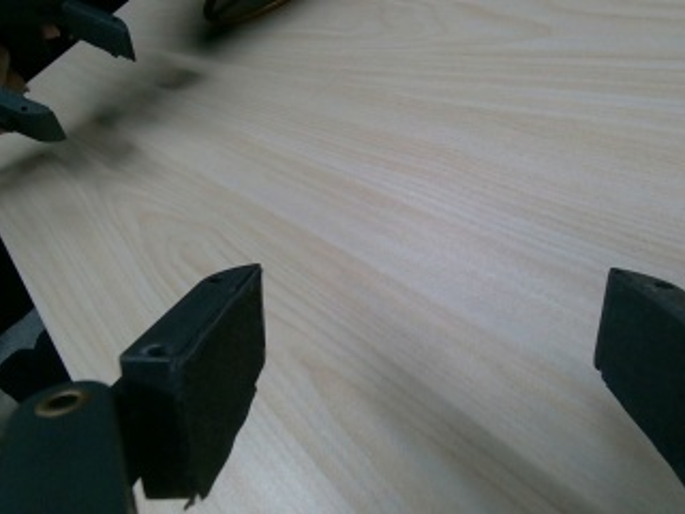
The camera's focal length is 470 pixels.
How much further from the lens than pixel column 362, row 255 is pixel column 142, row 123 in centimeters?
approx. 17.5cm
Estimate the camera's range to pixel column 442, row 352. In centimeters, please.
approx. 13.3cm
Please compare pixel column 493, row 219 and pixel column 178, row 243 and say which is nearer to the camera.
pixel column 493, row 219
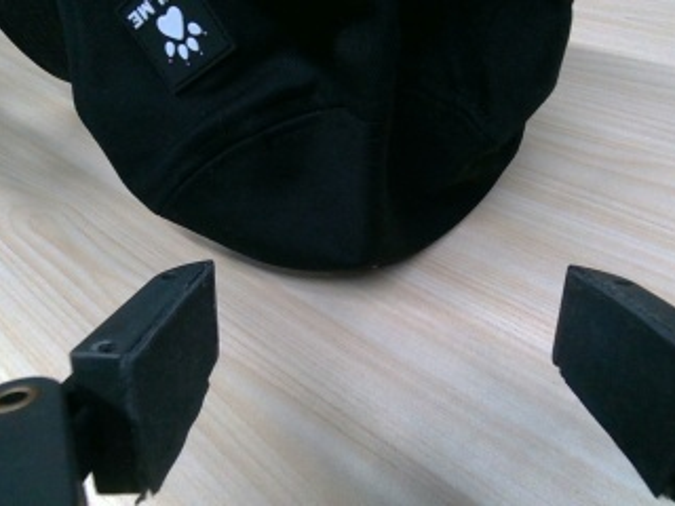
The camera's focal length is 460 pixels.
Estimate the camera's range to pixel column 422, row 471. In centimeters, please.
approx. 13.8cm
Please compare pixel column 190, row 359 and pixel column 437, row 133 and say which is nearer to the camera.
pixel column 190, row 359
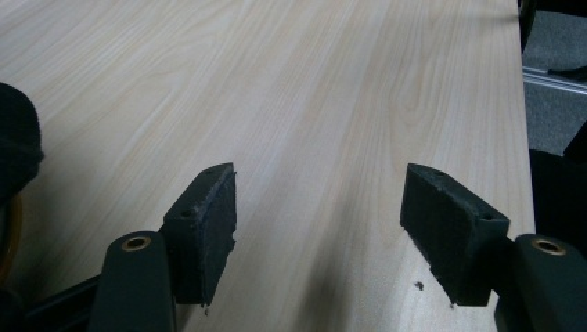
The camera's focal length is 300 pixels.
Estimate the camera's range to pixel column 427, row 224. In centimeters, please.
approx. 8.9cm
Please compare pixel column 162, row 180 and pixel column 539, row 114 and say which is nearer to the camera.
pixel column 162, row 180
